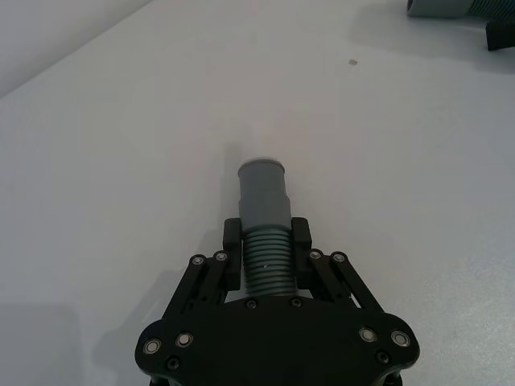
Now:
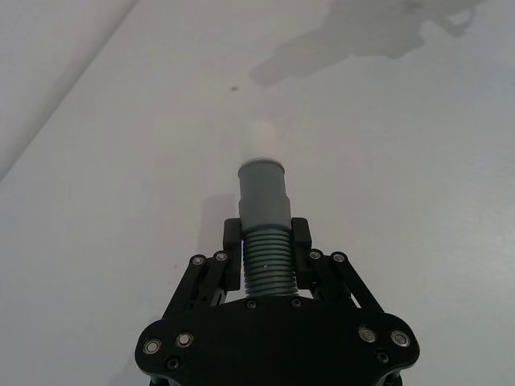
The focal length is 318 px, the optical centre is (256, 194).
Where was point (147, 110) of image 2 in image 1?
[254, 51]
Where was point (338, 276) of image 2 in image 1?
on the gripper
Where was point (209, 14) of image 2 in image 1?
out of view
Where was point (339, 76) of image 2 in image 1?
[496, 92]
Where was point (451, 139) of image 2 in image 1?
out of view
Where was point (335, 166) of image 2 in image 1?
[474, 199]
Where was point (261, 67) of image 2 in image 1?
[402, 50]
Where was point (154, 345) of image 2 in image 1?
on the gripper
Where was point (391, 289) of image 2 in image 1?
out of view
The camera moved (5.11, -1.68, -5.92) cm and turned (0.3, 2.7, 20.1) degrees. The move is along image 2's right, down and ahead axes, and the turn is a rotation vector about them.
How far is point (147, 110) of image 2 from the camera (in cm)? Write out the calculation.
In image 1: (254, 51)
Lens distortion: small
With the camera's turn undone = (254, 51) rotated by (-0.3, -2.7, -20.1) degrees = (190, 64)
Disparity in y = 64 − 110 = -46 px
Pixels from centre = 64 − 194 = -130 px
Depth = (focal length × move down − pixels from centre × move ahead) / disparity = (318 × (-1.68) − (-130) × (-5.92)) / (-46) = (-534.24 − 769.6) / (-46) = -1303.84 / (-46) = 28.3 cm
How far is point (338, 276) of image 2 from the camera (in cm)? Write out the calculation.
In image 1: it moves with the camera, so can't triangulate
Depth by eye ≈ 13.6 cm
